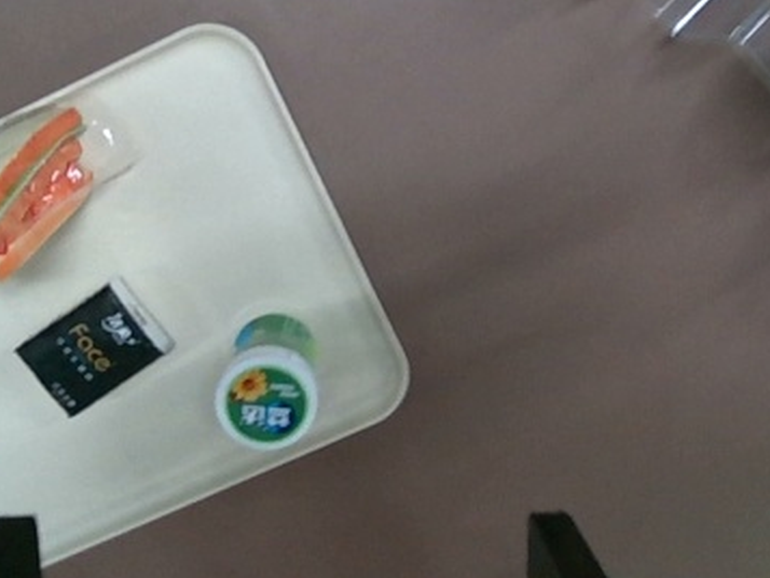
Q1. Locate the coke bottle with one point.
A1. No coke bottle in this image

